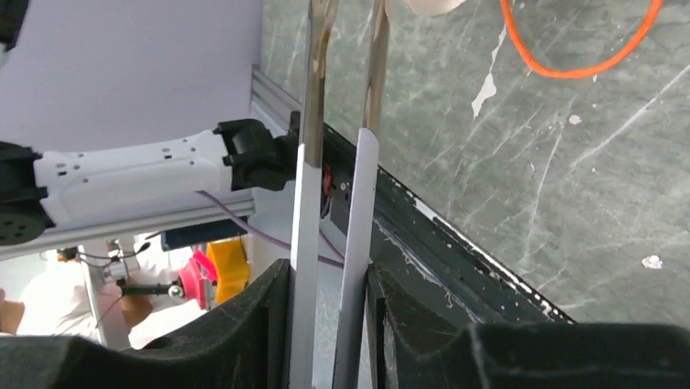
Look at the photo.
- TCP lateral offset to the thin metal rod at column 366, row 156: right 13 mm
- remaining stroke from the jaw tips to the thin metal rod at column 366, row 156: 27 mm
